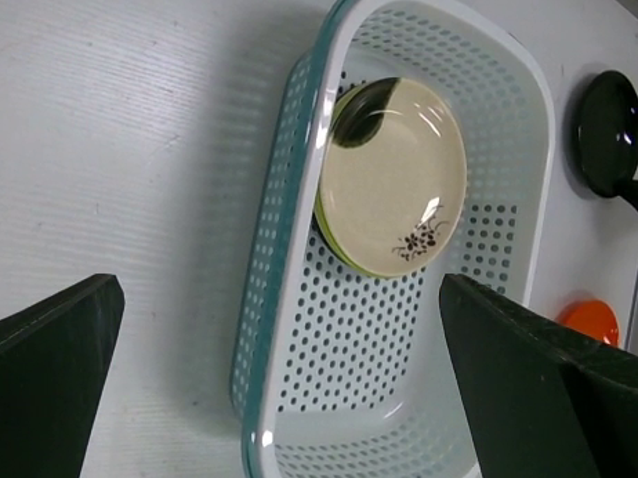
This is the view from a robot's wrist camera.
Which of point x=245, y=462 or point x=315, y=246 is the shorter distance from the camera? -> point x=245, y=462
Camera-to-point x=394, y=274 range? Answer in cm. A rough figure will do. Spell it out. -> forty-two centimetres
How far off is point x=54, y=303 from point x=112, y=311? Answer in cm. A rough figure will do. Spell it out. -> three centimetres
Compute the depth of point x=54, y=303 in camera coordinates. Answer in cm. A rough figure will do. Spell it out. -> twelve centimetres
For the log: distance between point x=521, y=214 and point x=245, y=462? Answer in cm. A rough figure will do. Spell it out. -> thirty centimetres
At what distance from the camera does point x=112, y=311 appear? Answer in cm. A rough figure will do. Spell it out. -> fourteen centimetres
